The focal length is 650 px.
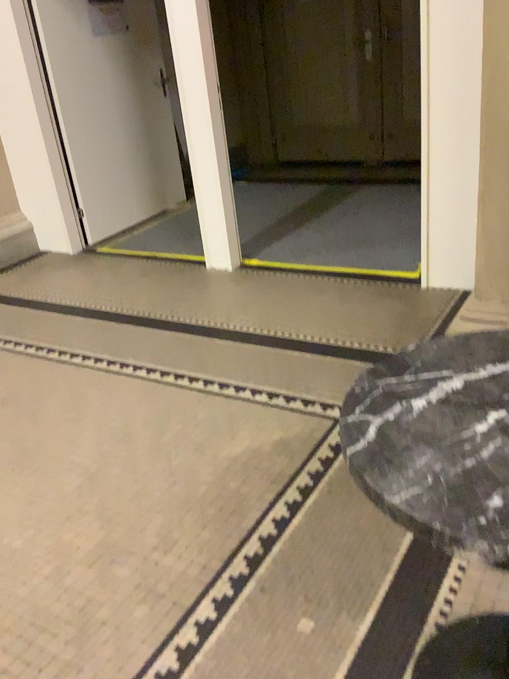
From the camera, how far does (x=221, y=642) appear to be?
1.58 m

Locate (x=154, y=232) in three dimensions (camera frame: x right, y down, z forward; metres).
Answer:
(-0.76, -0.81, 4.94)

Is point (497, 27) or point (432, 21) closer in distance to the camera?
point (497, 27)

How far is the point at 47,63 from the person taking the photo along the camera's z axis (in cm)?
431

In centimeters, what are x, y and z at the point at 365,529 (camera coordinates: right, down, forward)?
(32, 54, 185)

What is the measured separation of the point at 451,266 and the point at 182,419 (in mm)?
1643

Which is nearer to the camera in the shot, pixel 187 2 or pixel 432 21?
pixel 432 21

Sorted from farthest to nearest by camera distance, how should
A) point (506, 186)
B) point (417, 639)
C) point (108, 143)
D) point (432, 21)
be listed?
point (108, 143)
point (432, 21)
point (506, 186)
point (417, 639)

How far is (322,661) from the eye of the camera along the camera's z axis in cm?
151

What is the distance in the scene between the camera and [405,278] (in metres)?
3.47

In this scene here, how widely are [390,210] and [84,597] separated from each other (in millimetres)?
3612

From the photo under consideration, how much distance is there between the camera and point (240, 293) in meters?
3.58

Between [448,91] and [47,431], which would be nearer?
[47,431]

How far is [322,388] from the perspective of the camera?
2.58 meters

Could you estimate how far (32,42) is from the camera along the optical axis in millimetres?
4198

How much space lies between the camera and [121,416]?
8.50 feet

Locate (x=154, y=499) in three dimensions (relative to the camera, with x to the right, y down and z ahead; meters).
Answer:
(-0.32, 0.51, 2.10)

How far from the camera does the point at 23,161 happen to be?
457 centimetres

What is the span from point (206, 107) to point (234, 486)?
241 cm

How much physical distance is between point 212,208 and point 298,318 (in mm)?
1081

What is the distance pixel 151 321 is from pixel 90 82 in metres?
2.24

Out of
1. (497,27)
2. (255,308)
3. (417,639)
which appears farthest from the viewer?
(255,308)

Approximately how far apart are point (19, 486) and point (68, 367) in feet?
2.83
